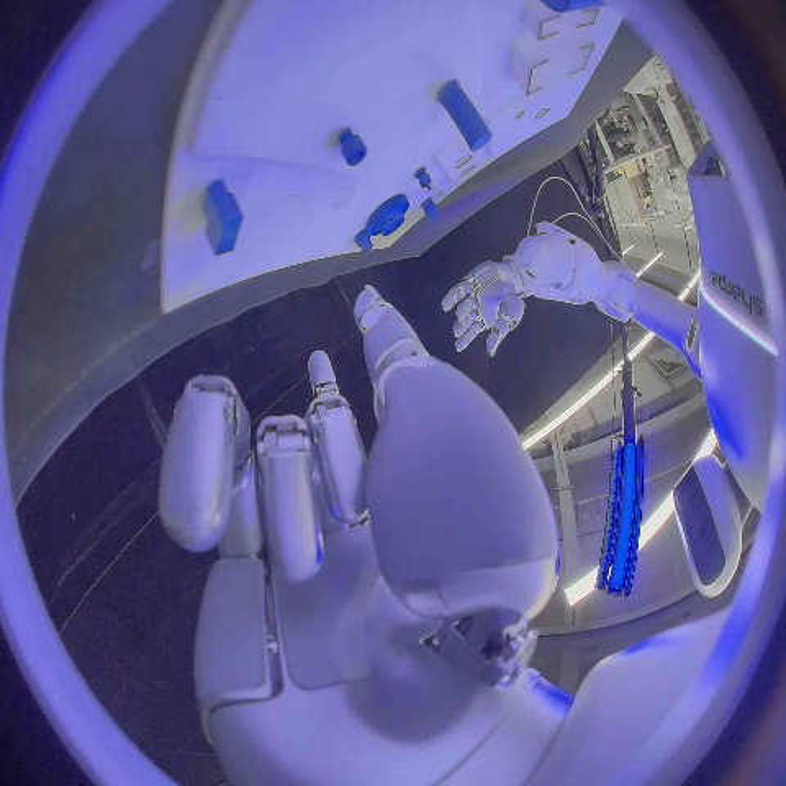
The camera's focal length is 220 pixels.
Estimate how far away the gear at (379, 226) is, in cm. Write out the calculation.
Physical size: about 7.8 cm
Opposite edges: (359, 246), (407, 199)
Size in pixels = sqrt((407 - 359)^2 + (246 - 199)^2) = 67 px
Depth = focal length * physical size / size in pixels = 220 * 7.8 / 67 = 25.6 cm
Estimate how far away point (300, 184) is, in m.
0.119
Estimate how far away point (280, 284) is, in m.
0.249
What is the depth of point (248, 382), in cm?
64.4
